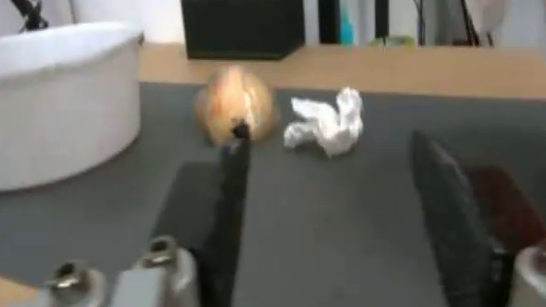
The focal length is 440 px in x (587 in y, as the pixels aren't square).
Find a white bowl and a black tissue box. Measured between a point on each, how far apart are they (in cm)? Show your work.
White bowl: at (33, 108), depth: about 40.5 cm
Black tissue box: at (252, 22), depth: about 83.6 cm
Offset across the image: about 22.0 cm
Depth offset = 83.6 - 40.5 = 43.1 cm
Distance = sqrt(offset across the image^2 + depth offset^2) = sqrt(22.0^2 + 43.1^2) = 48.4 cm
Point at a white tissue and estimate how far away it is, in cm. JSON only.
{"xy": [336, 131], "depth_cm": 42.7}
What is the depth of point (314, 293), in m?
0.291
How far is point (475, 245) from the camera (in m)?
0.089
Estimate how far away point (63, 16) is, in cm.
112.7
